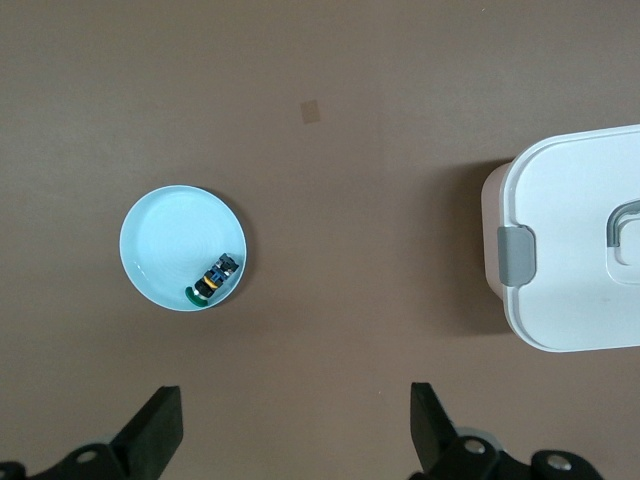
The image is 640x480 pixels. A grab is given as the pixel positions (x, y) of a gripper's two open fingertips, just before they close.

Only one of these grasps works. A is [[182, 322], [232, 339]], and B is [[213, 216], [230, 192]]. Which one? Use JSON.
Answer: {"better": "B", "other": "misses"}

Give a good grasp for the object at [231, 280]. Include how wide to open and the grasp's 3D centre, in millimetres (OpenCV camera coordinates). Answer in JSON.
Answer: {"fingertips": [[199, 264], [250, 283]], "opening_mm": 80, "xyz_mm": [-143, 43, 568]}

